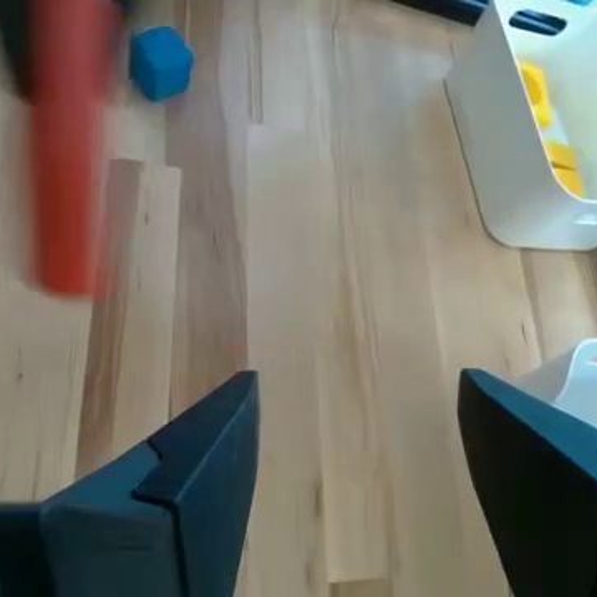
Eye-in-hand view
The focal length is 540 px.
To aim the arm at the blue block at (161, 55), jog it 10.9 centimeters to the left and 8.2 centimeters up.
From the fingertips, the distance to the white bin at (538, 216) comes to 32.8 centimeters.
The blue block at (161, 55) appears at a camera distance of 34.2 centimeters.
